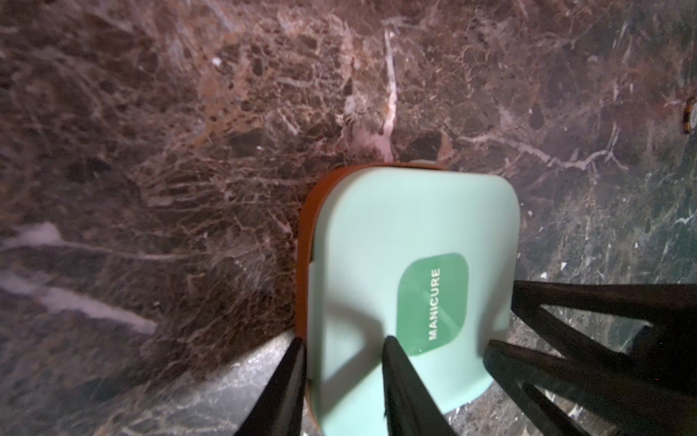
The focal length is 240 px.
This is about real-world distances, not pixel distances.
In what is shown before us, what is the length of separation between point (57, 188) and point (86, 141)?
0.051 ft

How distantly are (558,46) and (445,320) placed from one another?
189 millimetres

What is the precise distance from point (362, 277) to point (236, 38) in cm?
9.0

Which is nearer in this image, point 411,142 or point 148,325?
point 148,325

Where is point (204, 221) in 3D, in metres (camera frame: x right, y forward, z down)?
(-0.050, 0.089, 0.003)

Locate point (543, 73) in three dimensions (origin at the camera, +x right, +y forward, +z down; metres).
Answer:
(0.133, 0.161, -0.085)

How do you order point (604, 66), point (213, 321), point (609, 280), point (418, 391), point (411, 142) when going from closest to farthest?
point (418, 391), point (213, 321), point (411, 142), point (604, 66), point (609, 280)

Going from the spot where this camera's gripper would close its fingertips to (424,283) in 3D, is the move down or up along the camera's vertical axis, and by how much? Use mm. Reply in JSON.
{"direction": "up", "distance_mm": 24}

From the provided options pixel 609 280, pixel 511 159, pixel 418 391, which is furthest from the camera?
pixel 609 280

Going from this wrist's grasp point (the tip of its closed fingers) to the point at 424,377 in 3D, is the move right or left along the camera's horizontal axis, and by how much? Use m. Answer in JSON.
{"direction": "right", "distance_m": 0.034}

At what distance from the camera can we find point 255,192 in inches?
3.75

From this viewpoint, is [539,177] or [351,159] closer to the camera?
[351,159]

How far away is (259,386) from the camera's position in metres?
0.105

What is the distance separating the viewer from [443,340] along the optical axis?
0.104 m

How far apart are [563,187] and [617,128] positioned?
0.297 feet

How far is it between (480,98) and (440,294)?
108 millimetres

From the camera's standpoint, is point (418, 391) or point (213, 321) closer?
point (418, 391)

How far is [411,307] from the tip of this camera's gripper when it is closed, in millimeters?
31

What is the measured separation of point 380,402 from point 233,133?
0.110m

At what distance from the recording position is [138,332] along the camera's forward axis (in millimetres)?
85

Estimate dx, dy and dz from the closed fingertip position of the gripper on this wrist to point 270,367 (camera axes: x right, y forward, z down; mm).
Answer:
(-31, 11, 13)

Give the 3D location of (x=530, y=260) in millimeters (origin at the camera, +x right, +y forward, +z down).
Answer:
(139, 180, 34)

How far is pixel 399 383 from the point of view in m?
0.071

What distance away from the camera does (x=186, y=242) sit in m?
0.088

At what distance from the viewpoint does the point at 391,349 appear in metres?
0.085

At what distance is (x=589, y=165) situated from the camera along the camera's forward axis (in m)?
0.200

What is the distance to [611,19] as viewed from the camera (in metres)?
0.188
